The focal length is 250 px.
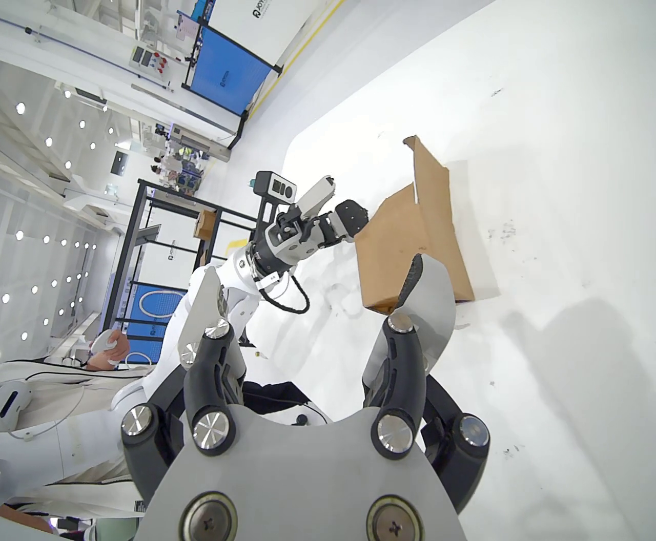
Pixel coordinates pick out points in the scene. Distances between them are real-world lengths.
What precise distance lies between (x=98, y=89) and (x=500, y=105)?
407.0 centimetres

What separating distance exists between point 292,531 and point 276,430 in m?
0.02

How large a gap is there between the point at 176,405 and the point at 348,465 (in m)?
0.05

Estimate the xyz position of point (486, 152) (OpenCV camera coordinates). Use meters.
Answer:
(0.189, -0.121, 0.255)

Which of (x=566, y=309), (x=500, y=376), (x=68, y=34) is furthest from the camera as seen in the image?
(x=68, y=34)

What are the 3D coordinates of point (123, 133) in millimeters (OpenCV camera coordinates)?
(-3597, -2462, 4523)

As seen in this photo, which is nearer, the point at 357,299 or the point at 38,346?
the point at 357,299

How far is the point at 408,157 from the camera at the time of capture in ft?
1.14

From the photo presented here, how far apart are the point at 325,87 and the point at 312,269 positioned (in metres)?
2.02

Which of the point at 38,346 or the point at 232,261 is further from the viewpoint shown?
the point at 38,346

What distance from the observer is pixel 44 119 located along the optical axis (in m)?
3.48

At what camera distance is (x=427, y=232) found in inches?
9.13

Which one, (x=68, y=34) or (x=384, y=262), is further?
(x=68, y=34)

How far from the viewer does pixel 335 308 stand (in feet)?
1.35

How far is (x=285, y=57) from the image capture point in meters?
2.84

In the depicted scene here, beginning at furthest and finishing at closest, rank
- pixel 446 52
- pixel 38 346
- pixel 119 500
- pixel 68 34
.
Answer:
pixel 38 346
pixel 68 34
pixel 119 500
pixel 446 52

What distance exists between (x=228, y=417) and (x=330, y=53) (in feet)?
8.64

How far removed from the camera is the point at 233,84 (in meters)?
3.15

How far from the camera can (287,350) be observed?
512mm

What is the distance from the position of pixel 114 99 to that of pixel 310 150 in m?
3.81

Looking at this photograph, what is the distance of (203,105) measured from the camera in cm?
339.3

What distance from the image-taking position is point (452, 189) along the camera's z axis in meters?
0.28

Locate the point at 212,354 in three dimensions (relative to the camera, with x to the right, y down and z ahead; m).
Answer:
(-0.032, 0.029, 0.078)
